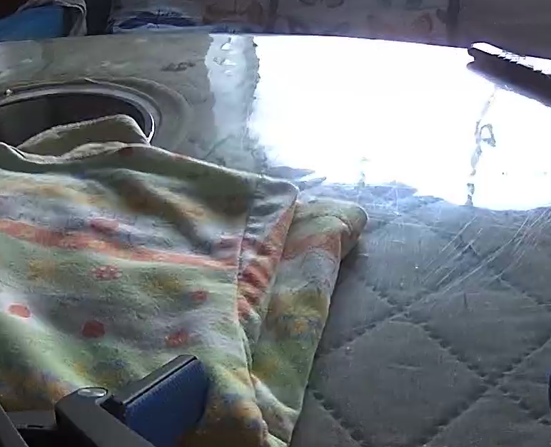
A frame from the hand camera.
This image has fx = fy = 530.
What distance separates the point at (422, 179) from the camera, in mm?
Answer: 308 mm
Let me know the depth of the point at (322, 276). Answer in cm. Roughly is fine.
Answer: 21 cm
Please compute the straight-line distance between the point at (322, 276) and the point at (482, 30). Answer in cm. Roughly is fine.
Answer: 169 cm
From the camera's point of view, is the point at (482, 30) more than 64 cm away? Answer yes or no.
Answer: Yes
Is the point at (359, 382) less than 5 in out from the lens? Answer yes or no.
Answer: No
